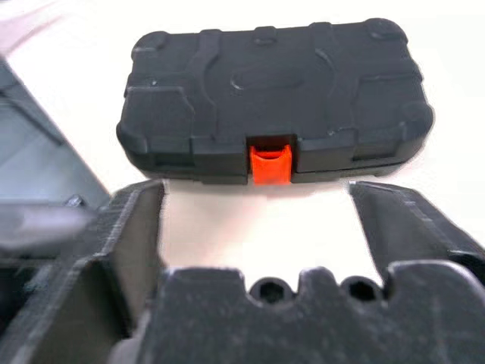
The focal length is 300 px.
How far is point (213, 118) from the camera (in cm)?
20.8
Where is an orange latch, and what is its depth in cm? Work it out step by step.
Location: (270, 164)
Edge pixels: (252, 166), (291, 164)
Size in the image = sqrt((291 - 252)^2 + (166 - 164)^2) = 39 px
Real size: about 2.7 cm
Distance from the camera = focal length * real size / size in the image = 300 * 2.7 / 39 = 20.8 cm
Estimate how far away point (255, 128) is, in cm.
20.1
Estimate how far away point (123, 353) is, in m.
0.07
